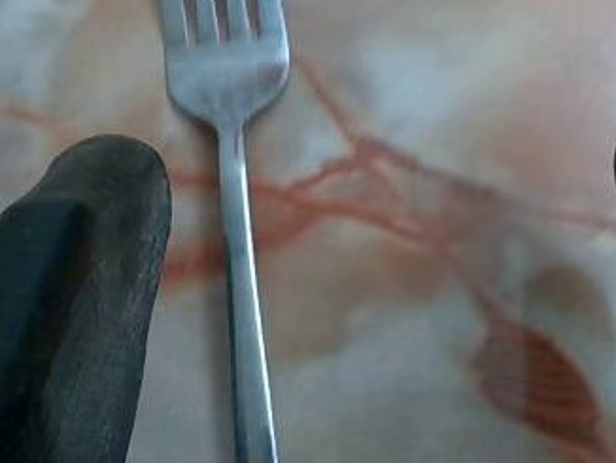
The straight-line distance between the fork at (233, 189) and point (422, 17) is 54 mm.
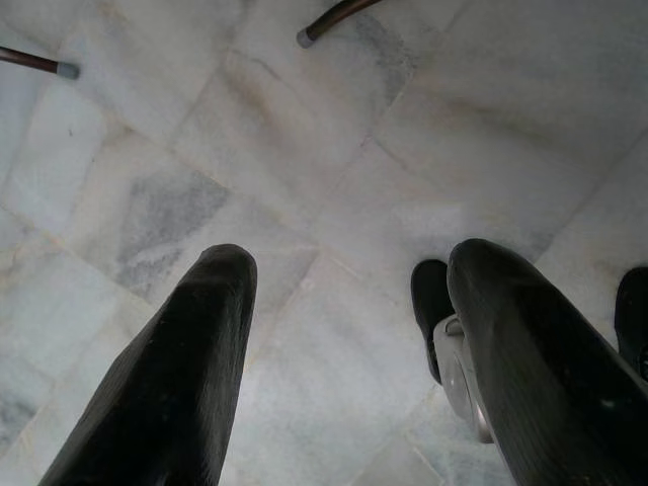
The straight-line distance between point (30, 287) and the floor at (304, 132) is 586 mm.
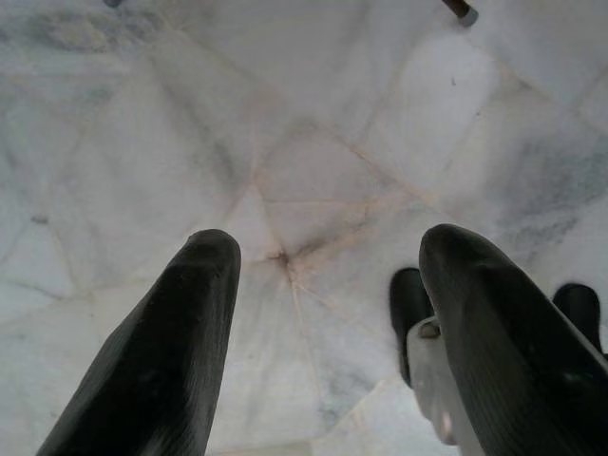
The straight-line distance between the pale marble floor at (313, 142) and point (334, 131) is 41 mm.
